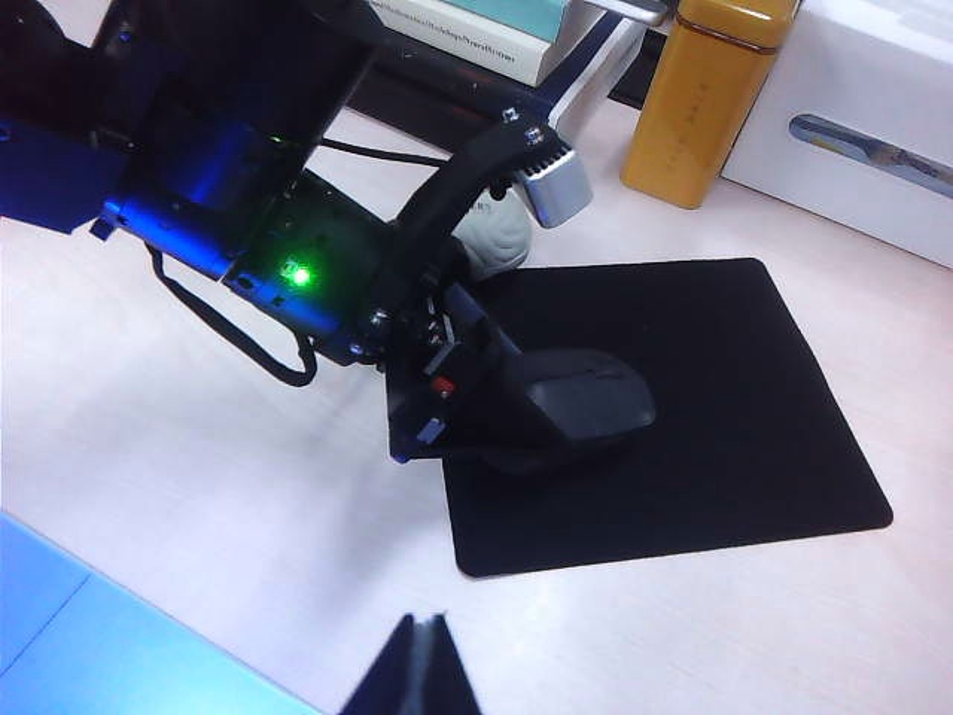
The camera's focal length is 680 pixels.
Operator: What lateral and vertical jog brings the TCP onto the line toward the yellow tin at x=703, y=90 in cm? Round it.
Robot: 13 centimeters to the right / 1 centimeter up
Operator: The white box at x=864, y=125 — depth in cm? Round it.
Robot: about 41 centimeters
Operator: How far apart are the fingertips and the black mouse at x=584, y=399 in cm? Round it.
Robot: about 22 centimeters
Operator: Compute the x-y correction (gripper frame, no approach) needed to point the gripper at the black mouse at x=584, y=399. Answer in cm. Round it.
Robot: 5 centimeters to the right, 10 centimeters down
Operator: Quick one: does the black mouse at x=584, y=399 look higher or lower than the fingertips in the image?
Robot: higher
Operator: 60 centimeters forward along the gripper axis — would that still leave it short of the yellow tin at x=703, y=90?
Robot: no
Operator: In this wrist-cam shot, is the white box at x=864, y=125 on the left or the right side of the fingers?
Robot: right
